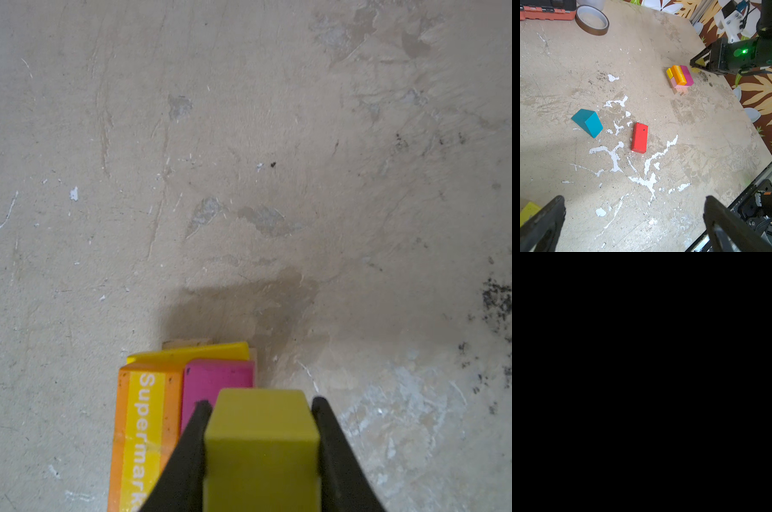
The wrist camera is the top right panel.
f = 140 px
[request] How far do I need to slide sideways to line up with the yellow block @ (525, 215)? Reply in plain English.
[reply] Close to 5.3 in to the left.
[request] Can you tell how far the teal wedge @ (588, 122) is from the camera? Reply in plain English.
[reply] Around 10.2 in.
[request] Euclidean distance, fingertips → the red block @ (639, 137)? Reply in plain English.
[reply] The red block @ (639, 137) is 8.4 in away.
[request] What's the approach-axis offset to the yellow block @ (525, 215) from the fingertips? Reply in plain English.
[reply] 1.9 in.
